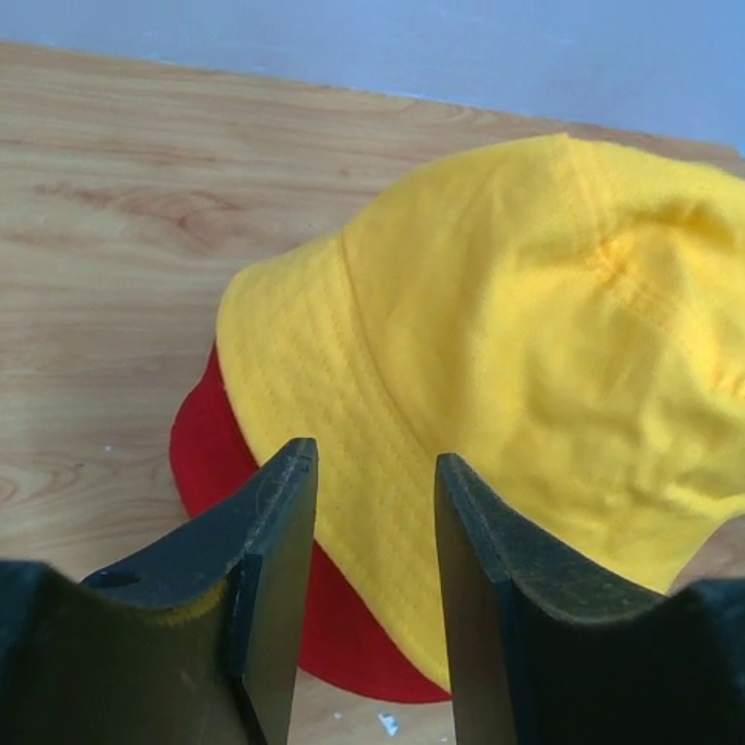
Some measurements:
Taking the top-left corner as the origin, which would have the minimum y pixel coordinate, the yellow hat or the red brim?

the yellow hat

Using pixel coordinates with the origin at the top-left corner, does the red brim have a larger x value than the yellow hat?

no

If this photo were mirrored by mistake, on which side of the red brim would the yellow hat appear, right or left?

left

